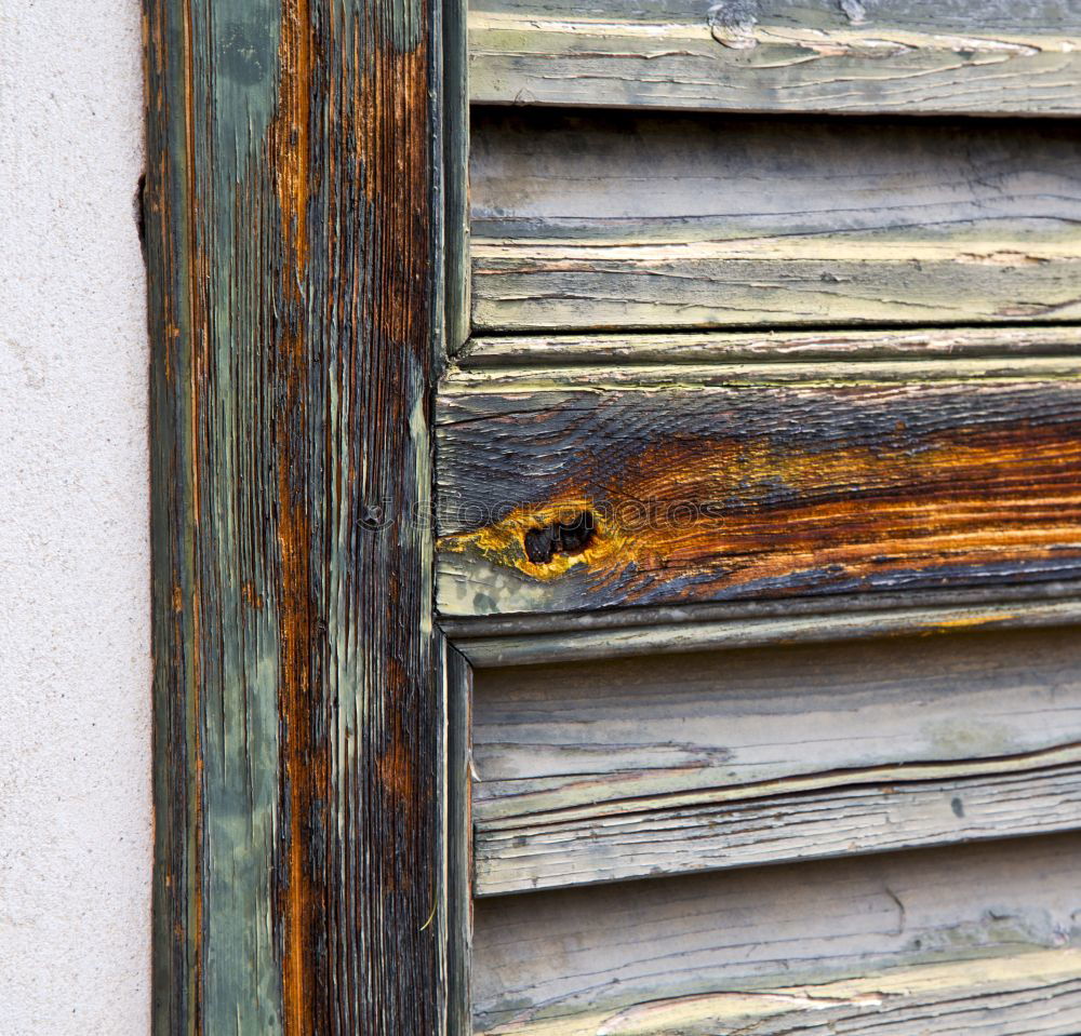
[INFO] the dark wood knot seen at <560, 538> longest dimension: 0.7 inches
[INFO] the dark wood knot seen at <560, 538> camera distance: 14.3 inches
